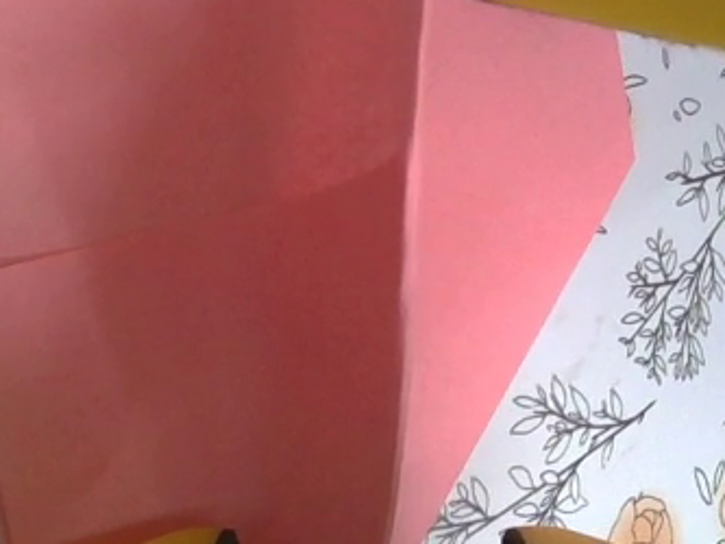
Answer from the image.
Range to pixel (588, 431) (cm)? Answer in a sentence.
Pixel (588, 431) appears at a camera distance of 13.0 centimeters.
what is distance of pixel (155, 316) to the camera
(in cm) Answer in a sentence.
The camera is separated from pixel (155, 316) by 9.2 centimeters.
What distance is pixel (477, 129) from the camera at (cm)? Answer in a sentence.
Pixel (477, 129) has a depth from the camera of 11.4 centimeters.
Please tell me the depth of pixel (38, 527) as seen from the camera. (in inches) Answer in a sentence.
The z-distance from the camera to pixel (38, 527) is 3.4 inches.
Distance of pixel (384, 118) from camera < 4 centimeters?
No
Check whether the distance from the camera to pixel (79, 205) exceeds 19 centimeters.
No
